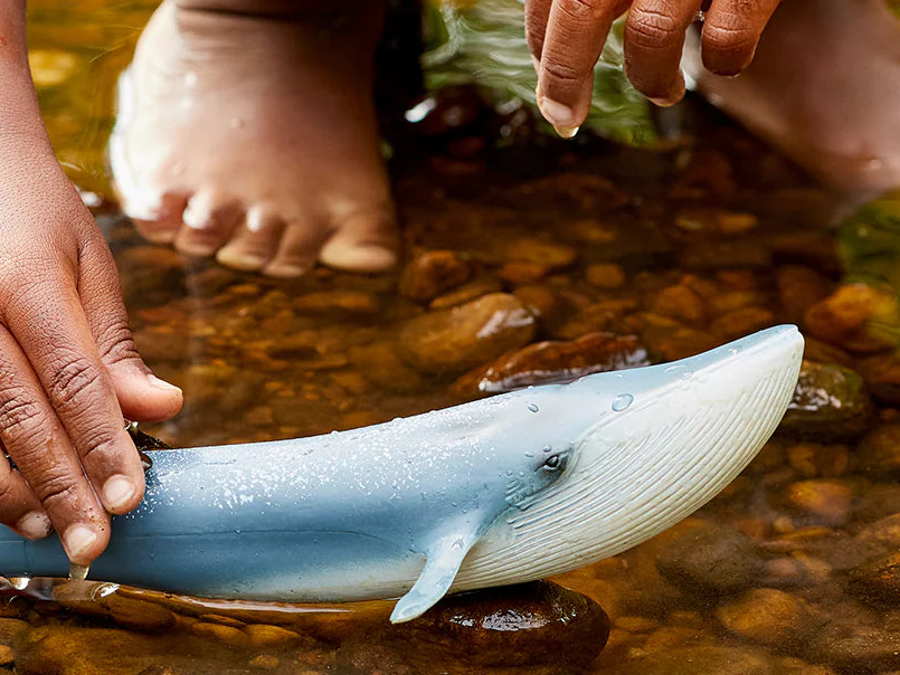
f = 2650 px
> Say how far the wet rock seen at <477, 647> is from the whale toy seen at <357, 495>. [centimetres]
6 centimetres
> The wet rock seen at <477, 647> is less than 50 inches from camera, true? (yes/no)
yes
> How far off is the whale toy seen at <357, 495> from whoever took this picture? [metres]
0.71 metres
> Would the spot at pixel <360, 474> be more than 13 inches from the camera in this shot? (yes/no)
yes
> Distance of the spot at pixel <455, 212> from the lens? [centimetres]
95 centimetres
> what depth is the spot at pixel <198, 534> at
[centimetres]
72 centimetres
